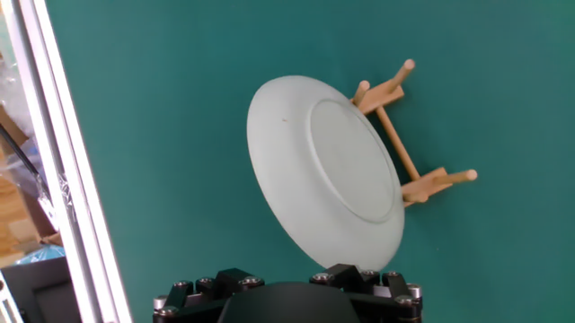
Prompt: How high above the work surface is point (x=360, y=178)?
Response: 4.4 inches.

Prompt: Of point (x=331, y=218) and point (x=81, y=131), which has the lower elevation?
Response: Point (x=81, y=131).

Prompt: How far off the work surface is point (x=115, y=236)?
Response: 0.0 inches.

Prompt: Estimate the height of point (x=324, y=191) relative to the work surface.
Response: 6.2 inches.

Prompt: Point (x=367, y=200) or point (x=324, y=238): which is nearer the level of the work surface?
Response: Point (x=367, y=200).

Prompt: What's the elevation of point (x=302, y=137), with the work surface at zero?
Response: 5.9 inches.

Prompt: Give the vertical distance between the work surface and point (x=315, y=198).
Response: 6.3 inches.

